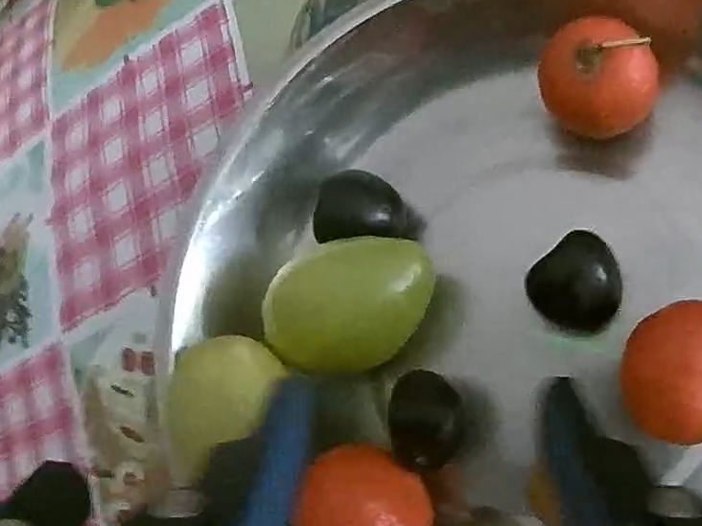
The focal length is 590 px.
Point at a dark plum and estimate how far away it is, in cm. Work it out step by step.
Position in the image: (425, 415)
Opposite edges: (388, 428), (469, 413)
Apparent span = √((469 − 388)² + (428 − 413)²) = 82 px
Physical span ≈ 2.1 cm
Distance = focal length × physical span / apparent span = 590 × 2.1 / 82 = 15.1 cm
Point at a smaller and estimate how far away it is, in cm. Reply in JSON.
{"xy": [222, 399], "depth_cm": 14.1}
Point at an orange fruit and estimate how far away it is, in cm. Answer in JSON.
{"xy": [362, 511], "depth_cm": 13.4}
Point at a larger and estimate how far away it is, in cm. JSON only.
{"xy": [351, 305], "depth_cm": 15.0}
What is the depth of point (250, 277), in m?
0.187
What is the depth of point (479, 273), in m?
0.177
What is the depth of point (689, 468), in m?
0.142
